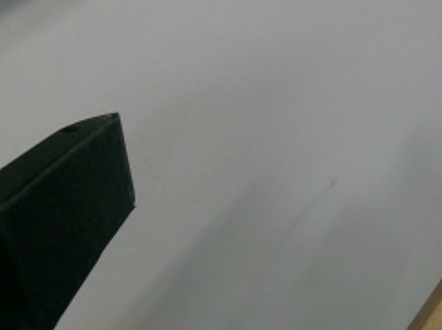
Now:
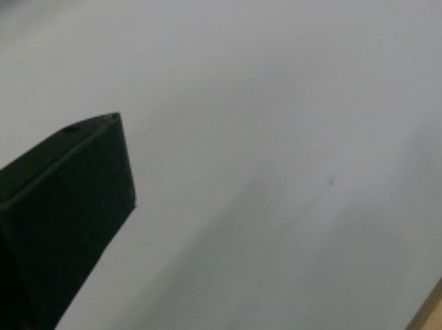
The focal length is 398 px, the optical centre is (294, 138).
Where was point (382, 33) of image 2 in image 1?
[383, 36]
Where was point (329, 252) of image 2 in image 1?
[330, 252]
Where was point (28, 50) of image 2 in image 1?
[30, 50]
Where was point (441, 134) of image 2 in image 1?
[441, 135]
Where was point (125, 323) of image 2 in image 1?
[126, 323]
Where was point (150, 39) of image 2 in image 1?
[152, 40]
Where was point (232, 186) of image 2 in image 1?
[234, 187]
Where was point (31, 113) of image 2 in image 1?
[33, 113]
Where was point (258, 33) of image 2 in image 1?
[259, 35]
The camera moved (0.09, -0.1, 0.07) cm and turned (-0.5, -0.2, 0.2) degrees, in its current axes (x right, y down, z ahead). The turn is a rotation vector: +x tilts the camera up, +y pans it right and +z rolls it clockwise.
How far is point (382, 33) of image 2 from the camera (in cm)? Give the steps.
In image 1: (383, 36)
Lens distortion: small
With the camera's turn undone = (383, 36) rotated by (0.5, 0.2, -0.2) degrees = (384, 32)
Disparity in x = 384 − 382 = 2 px, too small to triangulate
Depth by eye ≈ 16.7 cm
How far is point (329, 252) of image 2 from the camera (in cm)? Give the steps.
In image 1: (330, 252)
Lens distortion: small
With the camera's turn undone = (330, 252) rotated by (0.5, 0.2, -0.2) degrees = (332, 248)
Disparity in y = 248 − 252 = -4 px, too small to triangulate
Depth by eye ≈ 12.4 cm
